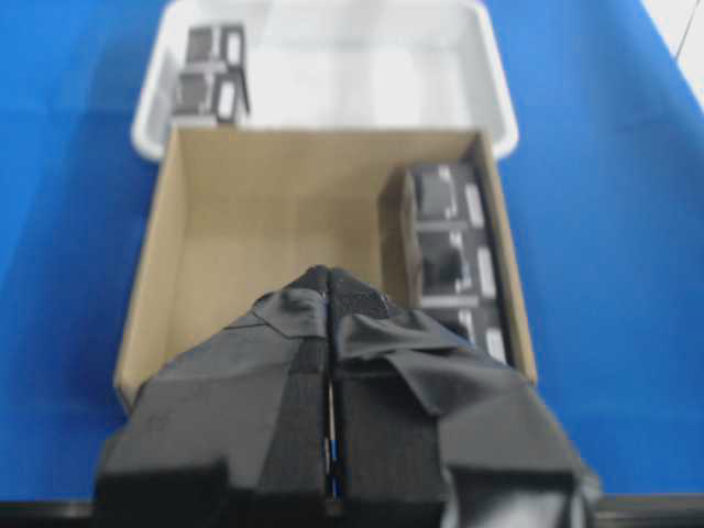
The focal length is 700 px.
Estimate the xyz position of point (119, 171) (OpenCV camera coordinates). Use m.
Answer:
(-0.183, -0.074, 0.581)

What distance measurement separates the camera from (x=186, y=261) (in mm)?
515

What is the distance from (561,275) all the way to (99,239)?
1.137ft

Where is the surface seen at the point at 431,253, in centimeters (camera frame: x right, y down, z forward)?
(5.9, -0.4, 45.1)

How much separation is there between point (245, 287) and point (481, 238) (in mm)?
168

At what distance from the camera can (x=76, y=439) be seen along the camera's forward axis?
1.390 feet

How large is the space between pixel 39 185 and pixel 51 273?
0.100 metres

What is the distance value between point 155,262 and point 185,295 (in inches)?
2.32

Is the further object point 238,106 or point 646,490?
point 238,106

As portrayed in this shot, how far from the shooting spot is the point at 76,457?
0.417 metres

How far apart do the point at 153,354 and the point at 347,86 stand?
34.1cm

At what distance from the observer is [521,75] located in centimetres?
67.9

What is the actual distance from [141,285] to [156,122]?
0.238 meters

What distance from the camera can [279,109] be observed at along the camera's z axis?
2.088 ft

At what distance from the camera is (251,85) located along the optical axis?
660 millimetres

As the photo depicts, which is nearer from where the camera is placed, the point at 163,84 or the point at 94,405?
the point at 94,405

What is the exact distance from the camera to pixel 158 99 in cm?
61.2

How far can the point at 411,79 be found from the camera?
26.30 inches

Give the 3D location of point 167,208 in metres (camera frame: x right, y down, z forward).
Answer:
(-0.117, -0.035, 0.476)

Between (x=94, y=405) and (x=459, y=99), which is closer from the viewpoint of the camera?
(x=94, y=405)

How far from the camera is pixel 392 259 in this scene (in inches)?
20.42
